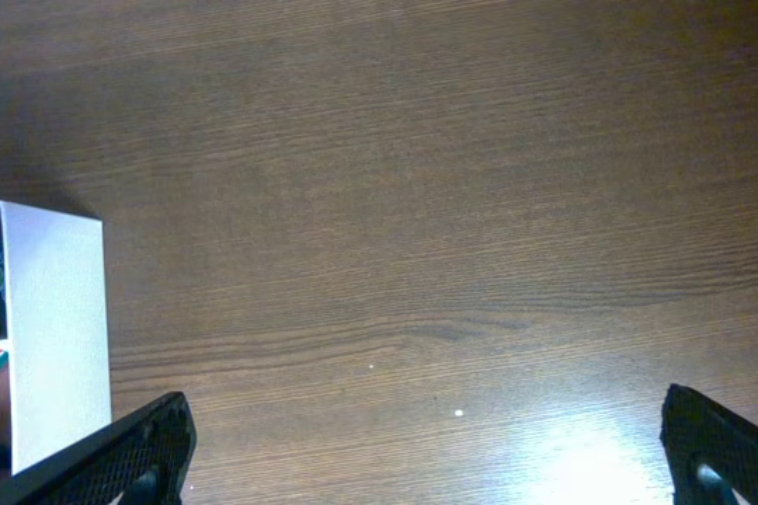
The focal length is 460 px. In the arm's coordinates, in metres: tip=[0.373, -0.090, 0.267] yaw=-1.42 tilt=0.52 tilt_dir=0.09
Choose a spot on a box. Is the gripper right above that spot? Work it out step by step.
Box: pixel (55, 344)
Going straight down, the gripper lands at: (401, 324)
Error right in the image ≈ -0.234 m
Error up in the image ≈ -0.011 m
Image right, in the arm's axes = (cos(yaw), sin(yaw)) = (cos(-1.42), sin(-1.42)) = (0.150, -0.989)
Image up, in the arm's axes = (-sin(yaw), cos(yaw)) = (0.989, 0.150)
Move = error right × image right + error up × image up = -0.234 × (0.150, -0.989) + (-0.011) × (0.989, 0.150) = (-0.046, 0.230) m
Goal = tip + move = (0.373, -0.090) + (-0.046, 0.230) = (0.327, 0.140) m
Distance to move = √((-0.046)² + 0.230²) = 0.235 m
Lined up (within 0.02 m)? 0.235 ≥ 0.02, so no
